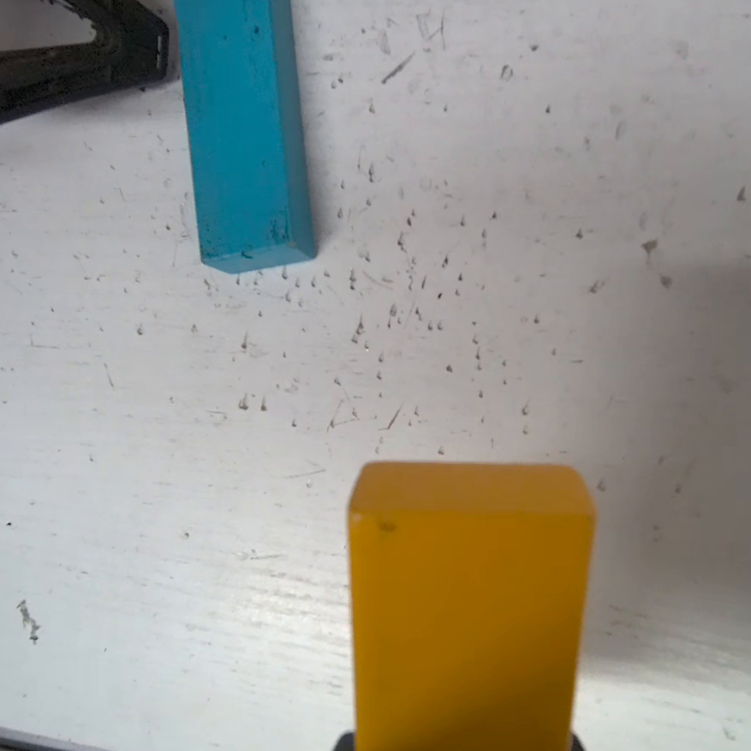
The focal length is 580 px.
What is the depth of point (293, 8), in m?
0.172
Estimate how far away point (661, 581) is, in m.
0.158
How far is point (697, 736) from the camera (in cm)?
15.8
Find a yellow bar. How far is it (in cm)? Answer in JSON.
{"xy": [470, 540], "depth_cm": 6.8}
